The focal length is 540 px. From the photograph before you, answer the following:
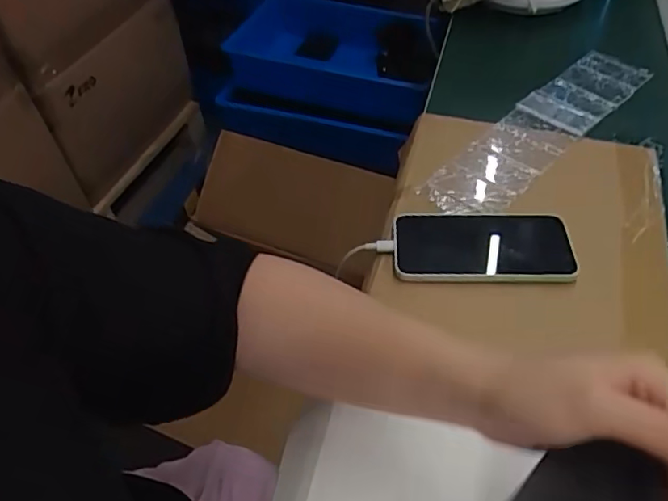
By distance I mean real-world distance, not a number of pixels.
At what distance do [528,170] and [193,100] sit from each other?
1757 millimetres

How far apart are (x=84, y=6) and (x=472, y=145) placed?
151.4 cm

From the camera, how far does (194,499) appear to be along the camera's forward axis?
0.499 meters

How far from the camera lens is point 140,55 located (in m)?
1.889

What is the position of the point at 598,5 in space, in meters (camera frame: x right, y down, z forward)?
(0.448, -0.414, 0.915)

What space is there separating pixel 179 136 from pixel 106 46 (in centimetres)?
39.5

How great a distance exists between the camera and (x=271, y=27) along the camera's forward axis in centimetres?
138.6

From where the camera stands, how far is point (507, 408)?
0.863 feet

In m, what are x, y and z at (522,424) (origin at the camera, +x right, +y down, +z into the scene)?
(0.091, 0.084, 0.263)

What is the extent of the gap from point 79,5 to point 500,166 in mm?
1545

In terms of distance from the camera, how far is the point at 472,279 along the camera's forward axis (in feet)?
1.575

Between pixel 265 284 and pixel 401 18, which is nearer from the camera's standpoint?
pixel 265 284

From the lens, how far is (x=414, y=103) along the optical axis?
1.051 meters

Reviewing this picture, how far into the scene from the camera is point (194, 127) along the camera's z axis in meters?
2.102

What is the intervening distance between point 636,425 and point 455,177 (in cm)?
38.3

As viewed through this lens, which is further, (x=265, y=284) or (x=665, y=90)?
(x=665, y=90)

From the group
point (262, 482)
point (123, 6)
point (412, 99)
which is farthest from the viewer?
point (123, 6)

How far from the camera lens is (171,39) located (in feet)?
6.789

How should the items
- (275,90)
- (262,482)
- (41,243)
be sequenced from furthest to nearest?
(275,90)
(262,482)
(41,243)

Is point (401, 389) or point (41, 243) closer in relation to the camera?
point (41, 243)

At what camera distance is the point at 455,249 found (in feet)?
1.642

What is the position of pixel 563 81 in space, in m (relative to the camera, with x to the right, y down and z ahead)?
(0.304, -0.224, 0.719)

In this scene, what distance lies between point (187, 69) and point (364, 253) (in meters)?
1.850
